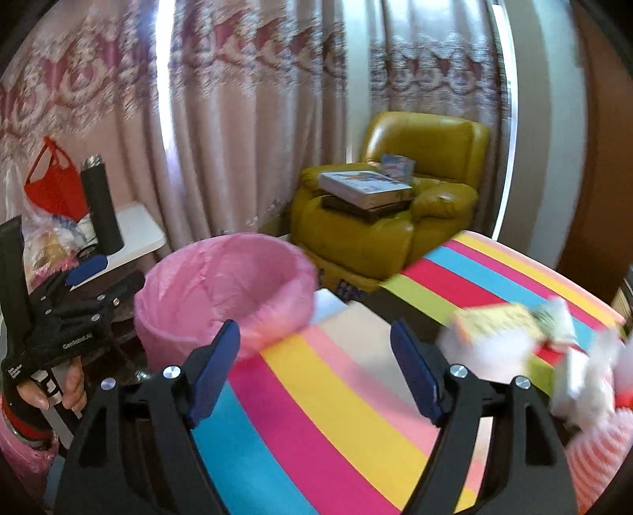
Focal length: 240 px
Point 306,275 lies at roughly 28 cm from the camera.
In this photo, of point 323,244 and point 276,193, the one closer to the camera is point 323,244.
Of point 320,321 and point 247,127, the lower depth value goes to point 320,321.
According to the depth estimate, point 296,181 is 146 cm from the camera.
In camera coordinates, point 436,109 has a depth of 134 cm.
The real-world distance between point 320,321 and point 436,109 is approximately 178 cm.
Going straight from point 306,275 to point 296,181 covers 129 cm.
